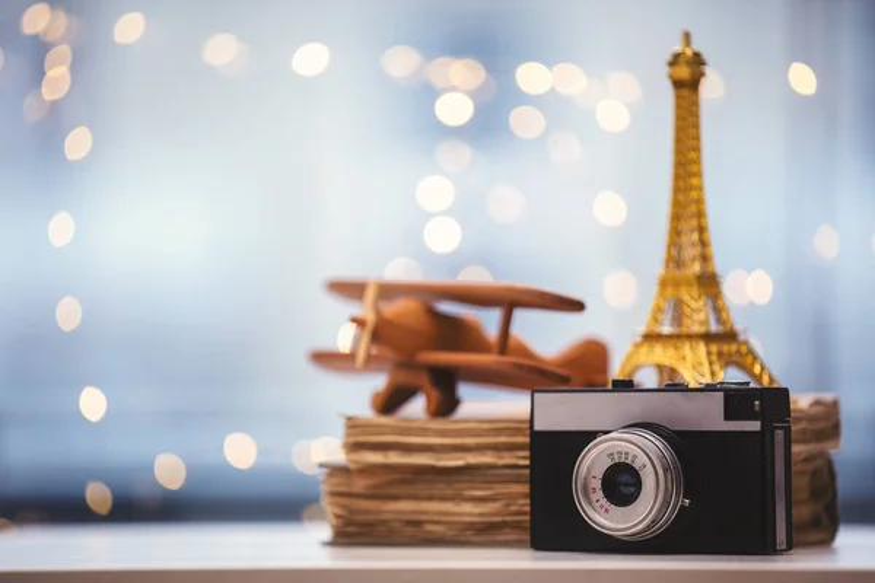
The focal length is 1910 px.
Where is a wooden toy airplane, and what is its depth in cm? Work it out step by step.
Position in the image: (454, 341)
Edge pixels: (311, 353), (605, 353)
Apparent span = 605 - 311 = 294 px
True span ≈ 13.2 cm
Depth = focal length × true span / apparent span = 1910 × 13.2 / 294 = 85.8 cm
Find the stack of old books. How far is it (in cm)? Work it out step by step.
Position in the image: (493, 475)
Edge pixels: (323, 484), (830, 467)
Apparent span = √((830 - 323)² + (484 - 467)²) = 507 px
True span ≈ 21.7 cm
Depth = focal length × true span / apparent span = 1910 × 21.7 / 507 = 81.7 cm
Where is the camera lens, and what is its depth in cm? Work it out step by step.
Position in the image: (629, 483)
Edge pixels: (607, 534), (655, 427)
Apparent span = √((655 - 607)² + (534 - 427)²) = 117 px
True span ≈ 4.6 cm
Depth = focal length × true span / apparent span = 1910 × 4.6 / 117 = 75.1 cm
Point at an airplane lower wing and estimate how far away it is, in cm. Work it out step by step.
Position in the image: (460, 365)
Edge pixels: (311, 356), (568, 376)
Apparent span = √((568 - 311)² + (376 - 356)²) = 258 px
True span ≈ 11.4 cm
Depth = focal length × true span / apparent span = 1910 × 11.4 / 258 = 84.4 cm
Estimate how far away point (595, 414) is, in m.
0.778
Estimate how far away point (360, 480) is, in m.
0.822
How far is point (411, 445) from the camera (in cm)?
81.1
